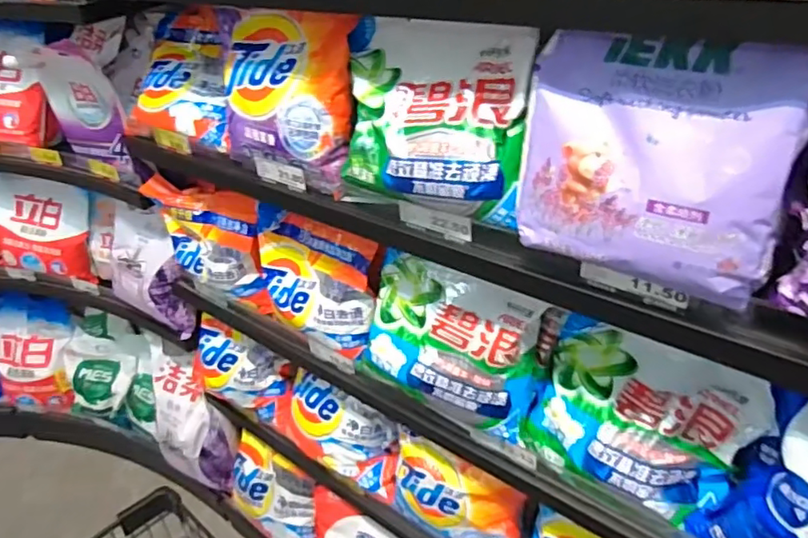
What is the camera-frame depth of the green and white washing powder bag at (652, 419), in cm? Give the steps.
Opposite edges: (551, 365), (777, 450)
Real size parallel to the image plane ≈ 28.2 cm
Size in pixels = sqrt((777 - 551)^2 + (450 - 365)^2) = 241 px
Focal length ≈ 560 px
Distance = focal length * real size / size in pixels = 560 * 28.2 / 241 = 65.5 cm
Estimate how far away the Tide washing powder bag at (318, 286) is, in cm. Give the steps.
Opposite edges: (341, 229), (341, 356)
Real size parallel to the image plane ≈ 20.2 cm
Size in pixels = 356 - 229 = 127 px
Distance = focal length * real size / size in pixels = 560 * 20.2 / 127 = 89.1 cm
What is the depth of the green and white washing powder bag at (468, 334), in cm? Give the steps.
Opposite edges: (372, 317), (543, 378)
Real size parallel to the image plane ≈ 24.1 cm
Size in pixels = sqrt((543 - 372)^2 + (378 - 317)^2) = 182 px
Distance = focal length * real size / size in pixels = 560 * 24.1 / 182 = 74.2 cm
